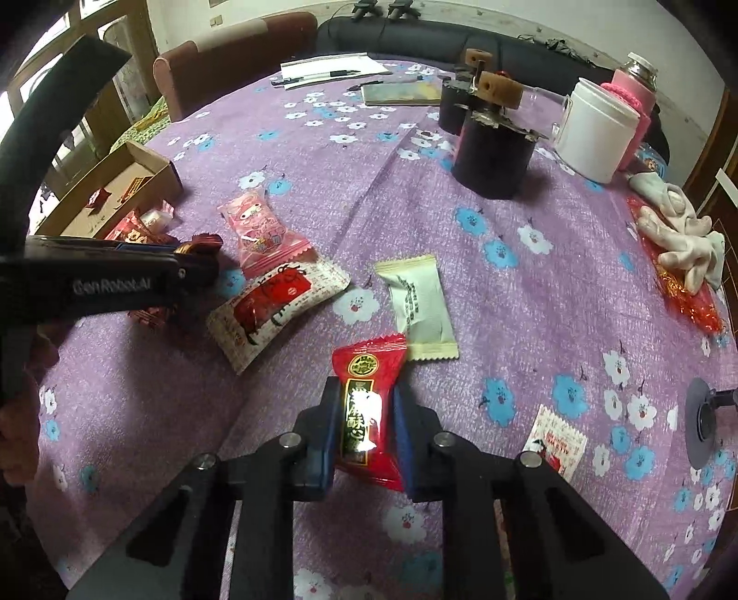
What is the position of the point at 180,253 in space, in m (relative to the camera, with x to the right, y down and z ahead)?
(-0.101, -0.031, 0.127)

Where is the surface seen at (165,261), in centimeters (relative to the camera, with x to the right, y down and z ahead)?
(-9.4, -2.3, 10.7)

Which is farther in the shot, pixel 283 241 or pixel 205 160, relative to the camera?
pixel 205 160

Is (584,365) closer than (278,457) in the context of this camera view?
No

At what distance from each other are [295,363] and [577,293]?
0.177m

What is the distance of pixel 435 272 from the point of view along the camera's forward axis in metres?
0.142

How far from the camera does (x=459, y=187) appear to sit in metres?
0.191

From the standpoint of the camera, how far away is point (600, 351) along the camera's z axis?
12.9 cm

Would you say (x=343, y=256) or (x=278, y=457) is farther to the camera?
(x=343, y=256)

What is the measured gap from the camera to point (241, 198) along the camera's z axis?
0.175 m

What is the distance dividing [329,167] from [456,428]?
206mm

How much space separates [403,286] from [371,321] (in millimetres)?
25

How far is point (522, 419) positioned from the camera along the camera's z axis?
0.383ft

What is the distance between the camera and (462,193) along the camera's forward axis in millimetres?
187

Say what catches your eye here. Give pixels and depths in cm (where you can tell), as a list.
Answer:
- pink cartoon packet (258, 231): 15.2 cm
- white jar (595, 134)
- pink-sleeved bottle (637, 102)
- small printed packet (558, 443): 10.2 cm
- black round mount (701, 420)
- cream packet (420, 305): 13.2 cm

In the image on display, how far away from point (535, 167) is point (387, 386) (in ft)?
0.746

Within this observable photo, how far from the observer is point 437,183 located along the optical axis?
0.632 ft

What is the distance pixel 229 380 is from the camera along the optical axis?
13.1 cm
